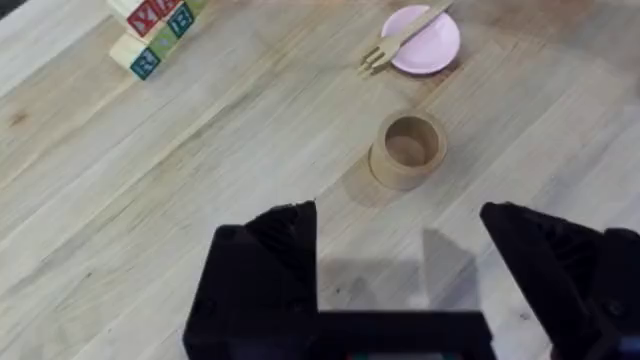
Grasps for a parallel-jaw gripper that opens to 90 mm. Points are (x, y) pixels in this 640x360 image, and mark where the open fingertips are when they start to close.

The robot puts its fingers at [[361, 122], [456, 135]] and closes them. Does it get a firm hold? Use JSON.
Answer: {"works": true}

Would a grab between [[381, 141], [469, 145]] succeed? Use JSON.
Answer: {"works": false, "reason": "finger_hits_object"}

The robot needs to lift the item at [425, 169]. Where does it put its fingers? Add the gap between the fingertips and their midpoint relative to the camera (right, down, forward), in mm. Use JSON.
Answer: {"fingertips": [[365, 133], [446, 174]], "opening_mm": 80, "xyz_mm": [79, -27, 327]}

